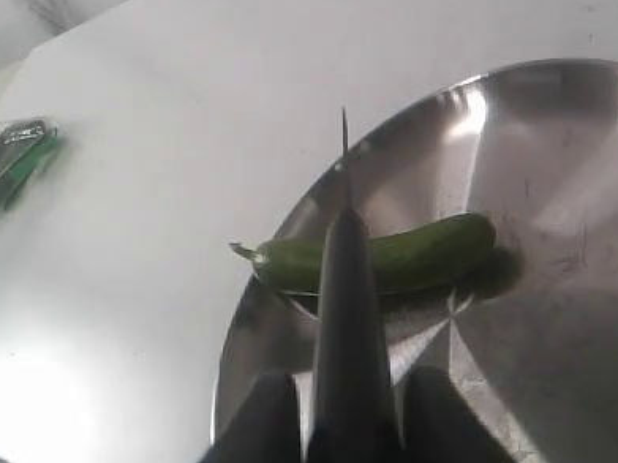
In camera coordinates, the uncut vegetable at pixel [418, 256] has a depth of 34.3 cm.
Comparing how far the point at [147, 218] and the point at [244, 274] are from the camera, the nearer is the point at [244, 274].
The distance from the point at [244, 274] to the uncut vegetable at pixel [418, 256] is 15.8 cm.
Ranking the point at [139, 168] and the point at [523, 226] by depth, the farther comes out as the point at [139, 168].
